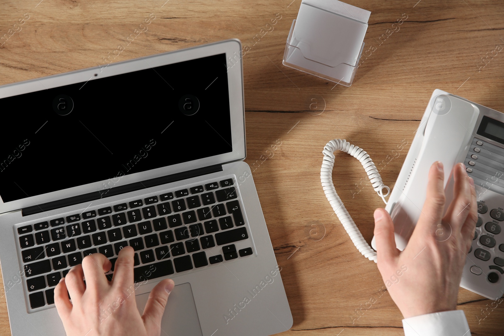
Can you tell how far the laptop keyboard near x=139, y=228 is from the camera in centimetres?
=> 51.7 centimetres.
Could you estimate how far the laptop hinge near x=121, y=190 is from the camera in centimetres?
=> 52.8 centimetres.
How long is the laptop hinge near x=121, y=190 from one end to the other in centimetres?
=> 25.2 centimetres.
